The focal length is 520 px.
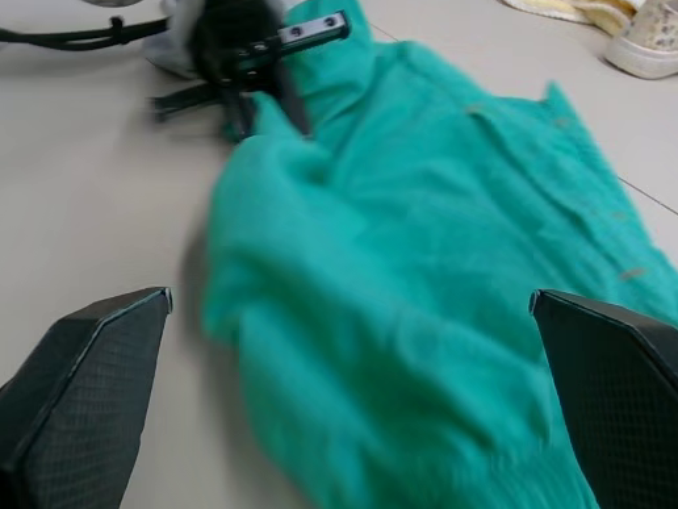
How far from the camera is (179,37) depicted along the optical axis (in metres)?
0.288

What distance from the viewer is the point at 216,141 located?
29.7 centimetres

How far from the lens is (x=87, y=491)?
0.213 feet

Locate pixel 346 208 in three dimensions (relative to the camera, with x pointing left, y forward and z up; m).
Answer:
(-0.003, 0.230, 0.020)

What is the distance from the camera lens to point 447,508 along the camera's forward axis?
129 mm

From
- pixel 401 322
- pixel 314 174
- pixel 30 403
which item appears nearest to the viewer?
pixel 30 403

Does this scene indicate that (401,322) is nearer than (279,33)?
Yes

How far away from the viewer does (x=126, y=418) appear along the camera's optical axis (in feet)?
0.258

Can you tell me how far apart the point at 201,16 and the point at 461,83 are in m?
0.158

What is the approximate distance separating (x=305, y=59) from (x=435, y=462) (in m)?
0.252

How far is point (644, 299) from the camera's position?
0.206 meters

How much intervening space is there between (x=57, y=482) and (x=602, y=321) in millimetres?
78

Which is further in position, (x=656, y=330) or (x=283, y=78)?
(x=283, y=78)

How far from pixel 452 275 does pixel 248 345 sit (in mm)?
87

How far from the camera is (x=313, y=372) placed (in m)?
0.161

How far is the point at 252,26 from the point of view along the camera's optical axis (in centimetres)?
27.1

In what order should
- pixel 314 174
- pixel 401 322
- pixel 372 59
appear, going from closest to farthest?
pixel 401 322 < pixel 314 174 < pixel 372 59

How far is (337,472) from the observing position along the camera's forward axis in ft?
0.476

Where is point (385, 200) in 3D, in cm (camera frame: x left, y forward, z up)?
(-2.1, 23.9, 2.5)

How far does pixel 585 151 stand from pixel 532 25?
0.381m

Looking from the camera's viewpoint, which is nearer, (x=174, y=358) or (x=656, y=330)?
(x=656, y=330)

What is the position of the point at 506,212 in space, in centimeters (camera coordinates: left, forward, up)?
(-7.8, 24.3, 1.9)

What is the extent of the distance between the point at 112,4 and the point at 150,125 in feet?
0.272
